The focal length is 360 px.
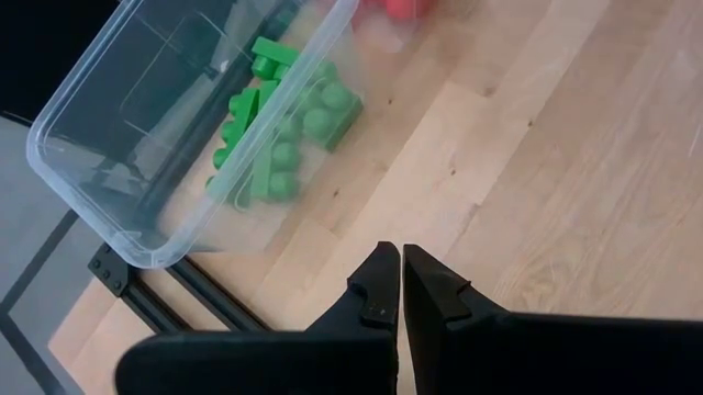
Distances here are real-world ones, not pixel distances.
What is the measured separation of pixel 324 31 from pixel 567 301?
11.28 inches

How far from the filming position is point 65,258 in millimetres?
1630

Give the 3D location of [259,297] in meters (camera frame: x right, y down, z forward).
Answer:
(-0.099, 0.101, 0.370)

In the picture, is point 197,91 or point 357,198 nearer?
point 357,198

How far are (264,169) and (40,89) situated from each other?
142.3 centimetres

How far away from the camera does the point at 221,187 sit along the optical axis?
0.239 meters

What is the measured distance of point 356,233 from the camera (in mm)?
357

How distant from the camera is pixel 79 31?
1168mm

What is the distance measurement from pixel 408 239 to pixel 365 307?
0.282 metres

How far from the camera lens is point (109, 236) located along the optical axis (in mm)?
249

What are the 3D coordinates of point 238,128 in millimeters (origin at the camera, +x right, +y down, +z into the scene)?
(-126, -79, 389)

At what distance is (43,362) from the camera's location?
5.007 ft

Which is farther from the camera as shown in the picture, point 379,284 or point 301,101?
point 301,101

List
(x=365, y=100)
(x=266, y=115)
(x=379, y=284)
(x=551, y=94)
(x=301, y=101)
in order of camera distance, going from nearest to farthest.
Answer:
1. (x=379, y=284)
2. (x=266, y=115)
3. (x=301, y=101)
4. (x=551, y=94)
5. (x=365, y=100)

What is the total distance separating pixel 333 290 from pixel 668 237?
0.949 ft

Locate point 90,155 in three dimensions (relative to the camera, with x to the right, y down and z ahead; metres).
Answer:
(-0.251, -0.044, 0.335)

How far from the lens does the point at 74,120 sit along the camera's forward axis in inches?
12.17

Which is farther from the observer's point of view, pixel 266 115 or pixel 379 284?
pixel 266 115

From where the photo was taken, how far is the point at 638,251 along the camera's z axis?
0.289m

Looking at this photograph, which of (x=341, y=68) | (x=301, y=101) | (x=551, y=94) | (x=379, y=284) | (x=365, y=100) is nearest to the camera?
(x=379, y=284)

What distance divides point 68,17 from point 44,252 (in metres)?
1.150

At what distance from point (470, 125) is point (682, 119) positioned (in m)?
0.174

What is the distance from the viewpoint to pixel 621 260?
0.291 meters
